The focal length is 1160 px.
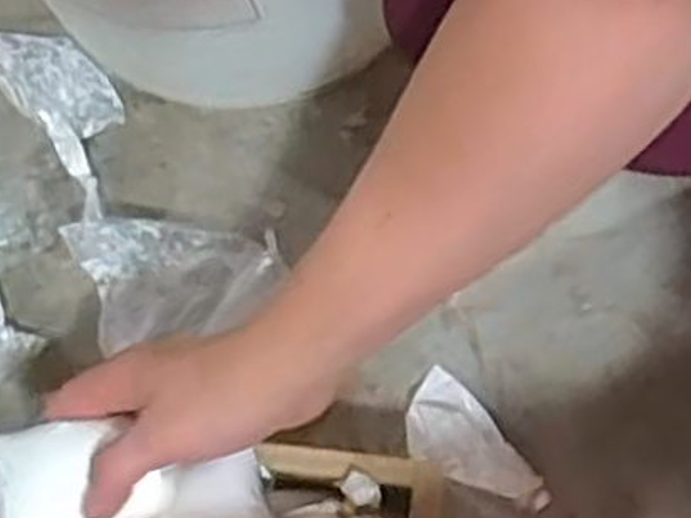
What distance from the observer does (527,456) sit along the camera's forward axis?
2.117 ft

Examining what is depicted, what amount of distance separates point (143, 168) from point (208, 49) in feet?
0.359

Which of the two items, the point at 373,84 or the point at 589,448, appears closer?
the point at 589,448

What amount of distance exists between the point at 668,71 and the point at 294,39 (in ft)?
1.019

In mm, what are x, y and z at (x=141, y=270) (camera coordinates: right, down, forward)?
(-117, 7, 672)

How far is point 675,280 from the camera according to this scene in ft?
2.186

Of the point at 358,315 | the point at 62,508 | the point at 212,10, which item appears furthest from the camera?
the point at 212,10

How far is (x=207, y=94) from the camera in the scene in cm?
70.3

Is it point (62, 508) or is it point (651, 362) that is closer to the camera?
point (62, 508)

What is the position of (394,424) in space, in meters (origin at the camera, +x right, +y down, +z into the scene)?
(0.028, 0.094, 0.658)

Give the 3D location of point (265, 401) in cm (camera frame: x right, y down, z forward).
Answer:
(-3.2, 5.7, 46.3)

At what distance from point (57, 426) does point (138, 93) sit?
285 millimetres

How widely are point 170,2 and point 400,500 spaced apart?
0.275 m

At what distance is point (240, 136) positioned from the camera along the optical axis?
2.369 ft

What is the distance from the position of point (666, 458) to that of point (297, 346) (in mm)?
283

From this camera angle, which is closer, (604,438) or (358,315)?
(358,315)

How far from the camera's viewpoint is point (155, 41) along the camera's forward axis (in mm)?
643

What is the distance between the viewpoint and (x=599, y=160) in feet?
1.297

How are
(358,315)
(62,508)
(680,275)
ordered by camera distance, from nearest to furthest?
(358,315) < (62,508) < (680,275)

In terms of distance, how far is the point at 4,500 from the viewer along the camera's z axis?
493 mm

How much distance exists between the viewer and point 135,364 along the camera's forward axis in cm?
48.9

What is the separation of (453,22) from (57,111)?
1.266ft

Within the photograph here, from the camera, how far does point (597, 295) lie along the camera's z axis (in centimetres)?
67.4
